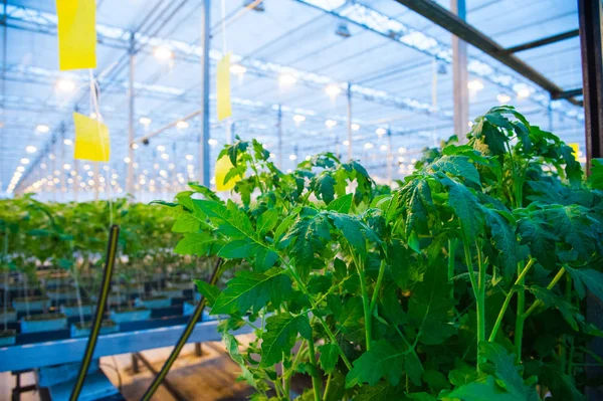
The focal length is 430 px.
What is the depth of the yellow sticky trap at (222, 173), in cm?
153.3
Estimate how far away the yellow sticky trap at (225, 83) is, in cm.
180.2
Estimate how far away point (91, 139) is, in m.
1.518
